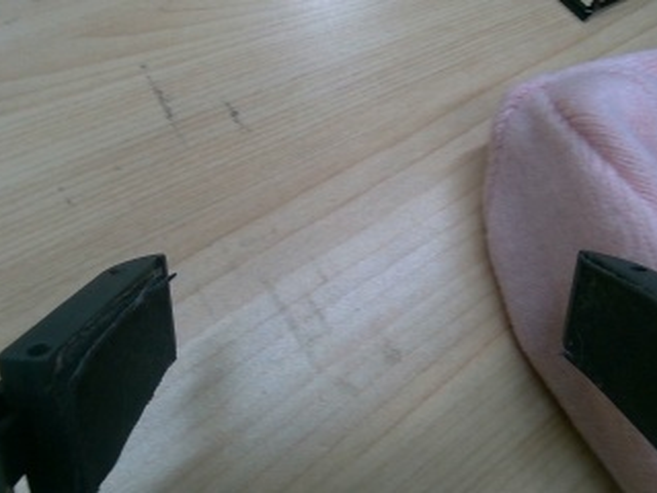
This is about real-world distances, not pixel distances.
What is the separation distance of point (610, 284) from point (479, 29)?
0.15m

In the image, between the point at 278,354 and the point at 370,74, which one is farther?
the point at 370,74

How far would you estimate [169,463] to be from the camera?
4.65 inches

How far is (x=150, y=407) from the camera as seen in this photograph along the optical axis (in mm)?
123

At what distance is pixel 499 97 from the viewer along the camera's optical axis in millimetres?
179

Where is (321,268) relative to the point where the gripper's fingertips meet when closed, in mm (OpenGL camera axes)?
(-11, 1, -30)

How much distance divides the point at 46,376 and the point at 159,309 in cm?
3.1

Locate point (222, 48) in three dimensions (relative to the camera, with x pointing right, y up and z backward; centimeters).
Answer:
(-4.2, 8.0, -17.8)

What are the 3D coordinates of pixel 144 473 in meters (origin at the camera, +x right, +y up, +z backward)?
(-0.049, -0.060, -0.117)

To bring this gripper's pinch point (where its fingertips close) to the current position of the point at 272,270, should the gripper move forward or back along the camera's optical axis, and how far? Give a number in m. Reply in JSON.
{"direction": "forward", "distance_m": 0.029}

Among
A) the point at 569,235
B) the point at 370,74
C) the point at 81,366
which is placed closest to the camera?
the point at 81,366

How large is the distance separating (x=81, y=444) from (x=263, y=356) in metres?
0.07

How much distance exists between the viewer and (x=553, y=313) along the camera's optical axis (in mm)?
109

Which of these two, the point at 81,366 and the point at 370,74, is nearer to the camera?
the point at 81,366

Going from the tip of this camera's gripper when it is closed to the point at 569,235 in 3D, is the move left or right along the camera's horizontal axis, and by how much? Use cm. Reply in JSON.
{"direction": "right", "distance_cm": 4.8}

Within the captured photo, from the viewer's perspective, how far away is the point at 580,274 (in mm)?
89

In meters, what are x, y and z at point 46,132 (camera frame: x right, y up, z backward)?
(-0.100, 0.040, -0.156)

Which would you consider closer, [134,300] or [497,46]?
[134,300]

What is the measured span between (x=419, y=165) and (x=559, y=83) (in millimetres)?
51

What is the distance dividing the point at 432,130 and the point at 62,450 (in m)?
0.15

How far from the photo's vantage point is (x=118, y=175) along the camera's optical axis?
0.15 m

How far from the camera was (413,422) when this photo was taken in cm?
12.7

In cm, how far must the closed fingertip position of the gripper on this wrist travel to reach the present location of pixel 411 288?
3.6

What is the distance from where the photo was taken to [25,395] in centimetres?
5.9

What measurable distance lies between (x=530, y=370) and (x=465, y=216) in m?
0.05

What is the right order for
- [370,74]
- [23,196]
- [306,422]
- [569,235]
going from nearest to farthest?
[569,235] < [306,422] < [23,196] < [370,74]

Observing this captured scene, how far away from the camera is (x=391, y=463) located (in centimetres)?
12.2
